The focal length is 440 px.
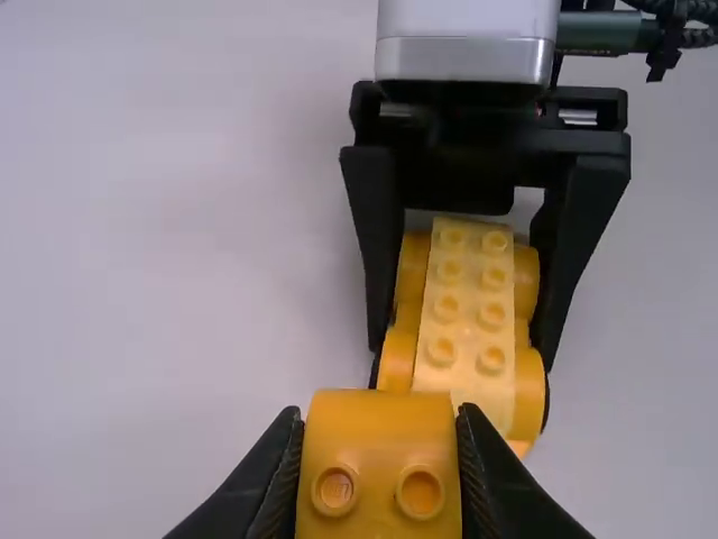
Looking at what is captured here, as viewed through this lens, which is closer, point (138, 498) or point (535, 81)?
point (535, 81)

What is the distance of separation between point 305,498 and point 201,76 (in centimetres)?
31.4

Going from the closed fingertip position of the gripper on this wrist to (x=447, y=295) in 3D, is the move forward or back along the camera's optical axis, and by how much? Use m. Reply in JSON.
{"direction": "forward", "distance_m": 0.062}

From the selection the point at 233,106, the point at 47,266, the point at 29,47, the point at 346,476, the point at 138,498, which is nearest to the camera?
the point at 346,476

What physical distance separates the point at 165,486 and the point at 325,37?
32.9cm

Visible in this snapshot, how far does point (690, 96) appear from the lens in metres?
0.302

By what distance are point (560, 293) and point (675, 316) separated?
0.279 ft

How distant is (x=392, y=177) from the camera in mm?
153

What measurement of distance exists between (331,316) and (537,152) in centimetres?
10.8

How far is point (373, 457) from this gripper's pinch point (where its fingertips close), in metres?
0.008

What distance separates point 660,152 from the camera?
0.266 m

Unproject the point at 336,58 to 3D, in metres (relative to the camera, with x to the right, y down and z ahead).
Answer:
(-0.025, -0.162, 0.328)

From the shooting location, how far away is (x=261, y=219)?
232 mm

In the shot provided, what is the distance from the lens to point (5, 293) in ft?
0.669

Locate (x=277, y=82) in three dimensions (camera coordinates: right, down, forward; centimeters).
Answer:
(-6.5, -13.5, 30.9)

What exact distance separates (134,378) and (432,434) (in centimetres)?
14.3

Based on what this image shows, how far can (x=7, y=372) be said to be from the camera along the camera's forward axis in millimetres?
181

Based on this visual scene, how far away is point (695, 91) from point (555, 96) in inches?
9.04

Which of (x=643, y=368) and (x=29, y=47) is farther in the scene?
(x=29, y=47)

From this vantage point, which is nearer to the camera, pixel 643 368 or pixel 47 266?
pixel 643 368

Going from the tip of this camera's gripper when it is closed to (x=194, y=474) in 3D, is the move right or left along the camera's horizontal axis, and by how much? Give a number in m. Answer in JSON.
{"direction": "left", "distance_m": 0.064}

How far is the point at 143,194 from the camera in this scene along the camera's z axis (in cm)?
24.3

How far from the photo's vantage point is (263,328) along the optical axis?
0.194 m

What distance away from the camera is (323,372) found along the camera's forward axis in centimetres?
18.2

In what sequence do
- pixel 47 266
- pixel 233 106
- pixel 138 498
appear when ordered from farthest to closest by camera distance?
pixel 233 106, pixel 47 266, pixel 138 498

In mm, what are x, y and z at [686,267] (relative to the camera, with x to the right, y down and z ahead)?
(157, -3, 215)

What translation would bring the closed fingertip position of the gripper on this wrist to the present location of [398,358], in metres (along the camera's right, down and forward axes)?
(0.010, -0.005, 0.058)
